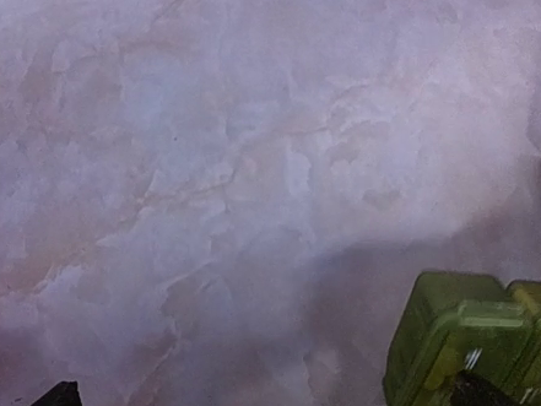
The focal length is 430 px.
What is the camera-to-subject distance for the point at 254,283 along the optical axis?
122 mm

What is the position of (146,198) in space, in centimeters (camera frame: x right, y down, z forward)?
(-3.7, -0.1, 12.5)

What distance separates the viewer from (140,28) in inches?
5.46

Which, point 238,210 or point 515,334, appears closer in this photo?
point 515,334

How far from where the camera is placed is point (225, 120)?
0.133m

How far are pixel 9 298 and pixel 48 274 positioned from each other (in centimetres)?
1.6

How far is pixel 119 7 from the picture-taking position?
14.0 centimetres

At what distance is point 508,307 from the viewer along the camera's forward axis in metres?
0.089

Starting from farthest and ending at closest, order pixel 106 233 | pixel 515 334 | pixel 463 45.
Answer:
pixel 463 45
pixel 106 233
pixel 515 334

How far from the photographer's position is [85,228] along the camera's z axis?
4.80 inches

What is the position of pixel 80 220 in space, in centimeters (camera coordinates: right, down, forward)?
(-5.7, 0.5, 12.2)

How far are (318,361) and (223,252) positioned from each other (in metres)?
0.042

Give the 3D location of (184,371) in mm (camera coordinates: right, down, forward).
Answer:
(-24, 48, 115)

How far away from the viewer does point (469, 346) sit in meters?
0.088

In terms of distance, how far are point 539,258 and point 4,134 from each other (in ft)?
0.618

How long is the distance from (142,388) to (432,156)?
0.115 m

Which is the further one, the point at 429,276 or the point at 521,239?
the point at 521,239

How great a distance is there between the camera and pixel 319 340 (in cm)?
12.0

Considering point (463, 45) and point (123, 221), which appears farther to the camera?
point (463, 45)

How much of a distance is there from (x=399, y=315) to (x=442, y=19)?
4.41 inches

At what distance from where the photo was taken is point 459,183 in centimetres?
13.4

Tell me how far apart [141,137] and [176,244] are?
0.115 feet

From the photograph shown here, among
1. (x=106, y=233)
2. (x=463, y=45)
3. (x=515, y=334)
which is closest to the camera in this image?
(x=515, y=334)
